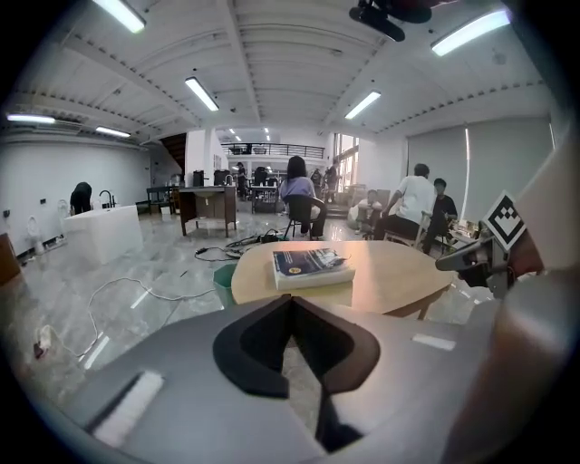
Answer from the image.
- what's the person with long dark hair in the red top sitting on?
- they're on a dark chair, but their top is purple rather than red.
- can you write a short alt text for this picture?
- a fisheye view from a gripper in a large workshop-like room, with people sitting and standing in the background.
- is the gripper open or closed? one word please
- open
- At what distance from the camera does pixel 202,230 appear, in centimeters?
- Somewhere near 220 centimetres.
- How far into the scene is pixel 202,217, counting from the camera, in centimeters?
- 212 centimetres, roughly.
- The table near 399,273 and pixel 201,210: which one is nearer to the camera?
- The table near 399,273.
